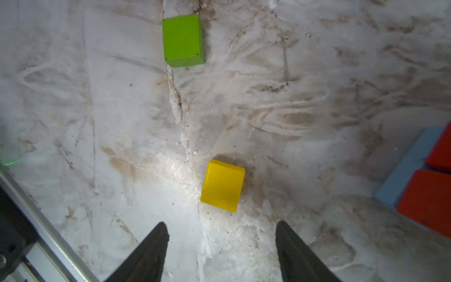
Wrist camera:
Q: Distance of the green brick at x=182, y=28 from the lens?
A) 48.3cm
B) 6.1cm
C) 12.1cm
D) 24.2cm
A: C)
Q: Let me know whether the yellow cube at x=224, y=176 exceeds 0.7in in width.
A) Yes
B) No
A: A)
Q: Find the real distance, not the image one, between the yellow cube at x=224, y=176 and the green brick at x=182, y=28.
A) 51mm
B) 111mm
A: B)
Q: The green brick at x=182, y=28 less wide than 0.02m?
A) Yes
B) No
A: B)
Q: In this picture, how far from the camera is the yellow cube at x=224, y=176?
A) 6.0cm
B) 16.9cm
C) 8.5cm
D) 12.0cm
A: D)
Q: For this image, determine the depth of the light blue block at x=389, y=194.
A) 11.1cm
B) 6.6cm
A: A)
